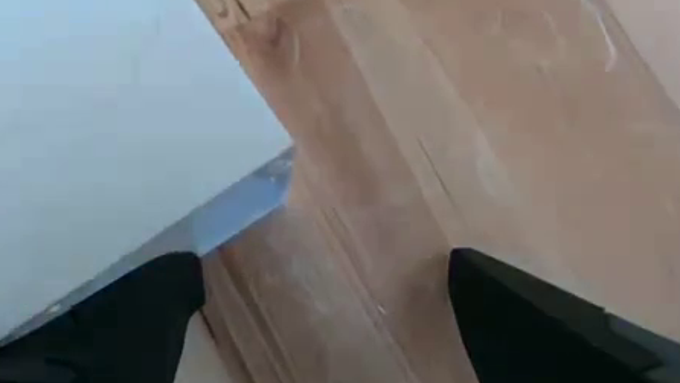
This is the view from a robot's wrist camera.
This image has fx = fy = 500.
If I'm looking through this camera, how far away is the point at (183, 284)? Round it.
9 centimetres
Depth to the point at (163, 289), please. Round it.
8 centimetres
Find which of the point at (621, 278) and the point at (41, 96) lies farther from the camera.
The point at (621, 278)
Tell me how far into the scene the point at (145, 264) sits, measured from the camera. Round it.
8 centimetres
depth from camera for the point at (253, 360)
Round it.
10 centimetres
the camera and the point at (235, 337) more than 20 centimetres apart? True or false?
False
